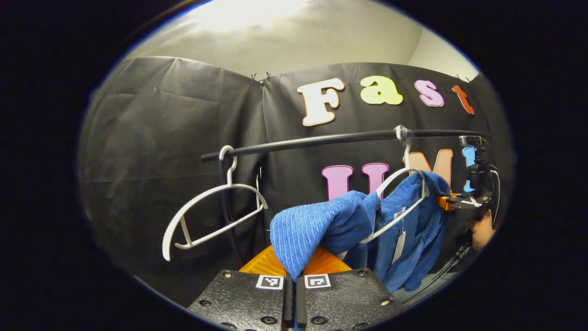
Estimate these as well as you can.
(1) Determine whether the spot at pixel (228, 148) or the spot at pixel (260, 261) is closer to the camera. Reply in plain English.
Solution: In the depth comparison of the spot at pixel (228, 148) and the spot at pixel (260, 261), the closer one is the spot at pixel (260, 261).
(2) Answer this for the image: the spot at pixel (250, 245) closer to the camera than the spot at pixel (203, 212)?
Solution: Nope
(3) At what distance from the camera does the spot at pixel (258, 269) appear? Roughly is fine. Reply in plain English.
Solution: From where the picture was taken, the spot at pixel (258, 269) is about 73 mm away.
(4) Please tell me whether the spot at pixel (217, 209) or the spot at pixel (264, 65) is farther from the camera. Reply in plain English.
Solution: From the camera's viewpoint, the farther of the spot at pixel (217, 209) and the spot at pixel (264, 65) is the spot at pixel (264, 65).
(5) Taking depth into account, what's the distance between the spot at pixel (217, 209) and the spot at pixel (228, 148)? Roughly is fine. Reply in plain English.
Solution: Straight-line distance, the spot at pixel (217, 209) to the spot at pixel (228, 148): 359 mm.
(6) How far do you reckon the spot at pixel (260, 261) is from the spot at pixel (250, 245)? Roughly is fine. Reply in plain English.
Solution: The distance of the spot at pixel (260, 261) from the spot at pixel (250, 245) is about 696 mm.
